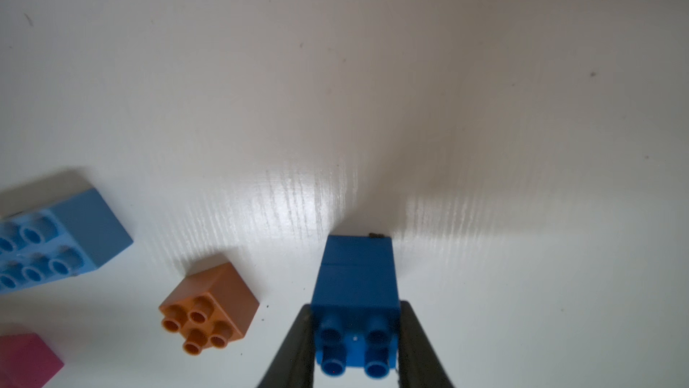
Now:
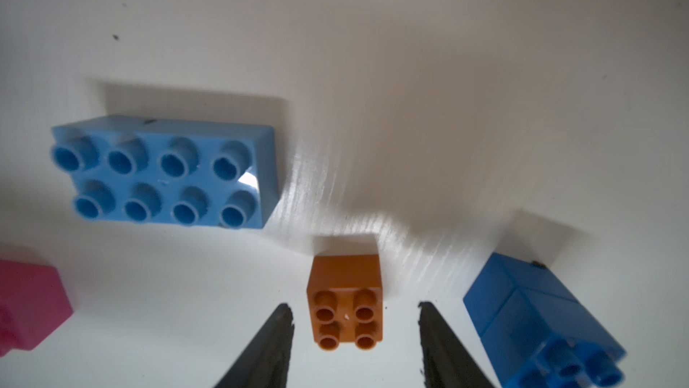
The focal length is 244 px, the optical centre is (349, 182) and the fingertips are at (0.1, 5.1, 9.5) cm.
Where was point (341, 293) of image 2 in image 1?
[185, 304]
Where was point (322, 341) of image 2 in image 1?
[186, 347]
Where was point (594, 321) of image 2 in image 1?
[383, 282]
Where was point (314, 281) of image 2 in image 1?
[169, 298]
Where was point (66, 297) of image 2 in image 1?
[53, 353]
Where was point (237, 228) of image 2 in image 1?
[74, 275]
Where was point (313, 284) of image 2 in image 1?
[167, 301]
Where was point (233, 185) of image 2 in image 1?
[55, 244]
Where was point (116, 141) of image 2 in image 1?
out of view
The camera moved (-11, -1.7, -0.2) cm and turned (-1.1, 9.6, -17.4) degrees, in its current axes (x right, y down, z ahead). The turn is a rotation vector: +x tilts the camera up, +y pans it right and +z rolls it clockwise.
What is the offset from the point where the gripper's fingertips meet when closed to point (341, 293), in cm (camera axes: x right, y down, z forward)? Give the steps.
In image 1: (185, 304)
Lens distortion: small
With the camera's turn undone = (185, 304) rotated by (1.1, -9.6, 17.4) degrees = (85, 248)
Shift in x = 85 - 341 = -256 px
Pixels from centre = 85 - 349 = -264 px
Depth = (focal length * move right - pixels from centre * move ahead) / shift = (244 * (-11) - (-264) * (-0.2)) / (-256) = (-2684 - 52.8) / (-256) = -2736.8 / (-256) = 10.7 cm
Right of the camera ≈ -0.4 cm
Down from the camera ≈ 4.5 cm
Offset = (right, down, depth) - fingertips = (-0.4, 4.5, 10.7) - (0.1, 5.1, 9.5) = (-0.5, -0.6, 1.2) cm
If I closed now, would that point be between the fingertips? maybe
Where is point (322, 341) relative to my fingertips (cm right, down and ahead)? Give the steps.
In image 1: (186, 347)
Lens distortion: small
With the camera's turn undone = (186, 347) rotated by (1.1, -9.6, 17.4) degrees = (71, 295)
Shift in x = 71 - 322 = -251 px
Pixels from centre = 71 - 349 = -278 px
Depth = (focal length * move right - pixels from centre * move ahead) / shift = (244 * (-11) - (-278) * (-0.2)) / (-251) = (-2684 - 55.6) / (-251) = -2739.6 / (-251) = 10.9 cm
Right of the camera ≈ -1.2 cm
Down from the camera ≈ 6.7 cm
Offset = (right, down, depth) - fingertips = (-1.2, 6.7, 10.9) - (0.1, 5.1, 9.5) = (-1.3, 1.6, 1.4) cm
If I closed now, would that point be between the fingertips? no
